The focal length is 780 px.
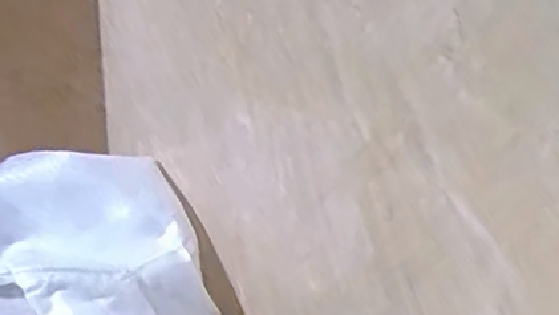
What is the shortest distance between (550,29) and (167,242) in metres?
0.532

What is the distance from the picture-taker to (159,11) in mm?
1036

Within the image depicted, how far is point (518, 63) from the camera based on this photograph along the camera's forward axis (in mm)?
508

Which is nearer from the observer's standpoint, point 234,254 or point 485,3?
point 485,3

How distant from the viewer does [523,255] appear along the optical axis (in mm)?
531

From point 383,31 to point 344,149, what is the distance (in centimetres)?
13.4

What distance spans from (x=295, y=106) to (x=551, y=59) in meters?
0.381

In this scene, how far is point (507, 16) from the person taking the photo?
0.506 m

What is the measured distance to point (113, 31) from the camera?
1113mm

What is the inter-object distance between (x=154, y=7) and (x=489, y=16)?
611 millimetres

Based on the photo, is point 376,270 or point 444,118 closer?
point 444,118

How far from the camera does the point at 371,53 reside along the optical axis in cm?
62.7

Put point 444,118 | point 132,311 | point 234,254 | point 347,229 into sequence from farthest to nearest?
1. point 234,254
2. point 132,311
3. point 347,229
4. point 444,118

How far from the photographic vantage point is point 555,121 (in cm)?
48.5

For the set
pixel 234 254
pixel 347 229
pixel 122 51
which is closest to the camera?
pixel 347 229

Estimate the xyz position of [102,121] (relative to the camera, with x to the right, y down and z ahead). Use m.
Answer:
(-0.274, -0.055, 1.210)

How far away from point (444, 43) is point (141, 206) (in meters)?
0.500

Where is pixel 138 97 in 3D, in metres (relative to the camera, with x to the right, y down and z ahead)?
(-0.211, -0.089, 1.167)

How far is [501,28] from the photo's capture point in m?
0.513

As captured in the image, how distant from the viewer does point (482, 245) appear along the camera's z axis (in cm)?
56.5

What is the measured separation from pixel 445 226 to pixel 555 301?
0.110m

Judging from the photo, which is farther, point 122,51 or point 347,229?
point 122,51

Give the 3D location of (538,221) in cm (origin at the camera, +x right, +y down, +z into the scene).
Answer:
(17.0, 4.2, 50.9)
